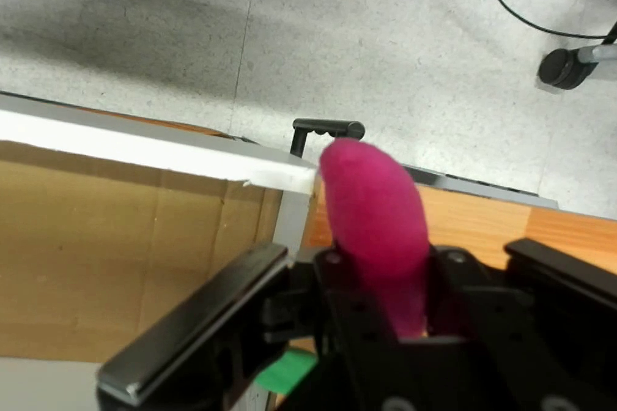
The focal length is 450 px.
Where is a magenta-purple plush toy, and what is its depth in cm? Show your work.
Pixel: (373, 209)
Edges: (336, 246), (427, 227)
Span in the image = √((427 − 336)² + (246 − 227)²) = 93 px
True span ≈ 2.9 cm
Distance = focal length × true span ÷ span in the image = 450 × 2.9 ÷ 93 = 14.0 cm
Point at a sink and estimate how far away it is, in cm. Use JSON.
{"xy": [83, 139], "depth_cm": 19.5}
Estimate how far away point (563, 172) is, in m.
0.91
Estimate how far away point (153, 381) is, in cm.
8.2
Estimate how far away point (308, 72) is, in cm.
79.4
